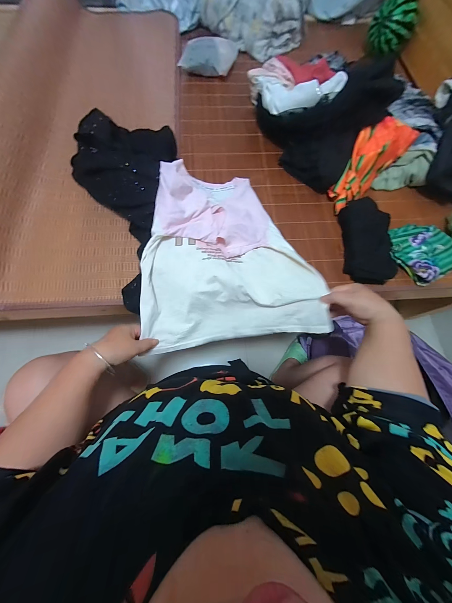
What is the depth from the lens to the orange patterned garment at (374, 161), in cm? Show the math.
Edges: (416, 130), (334, 213)
Real size across the line of sight ≈ 29.2 cm
Size in pixels = √((416 - 334)² + (213 - 130)²) = 117 px
Focal length ≈ 220 px
Depth = focal length · real size / size in pixels = 220 · 29.2 / 117 = 54.9 cm
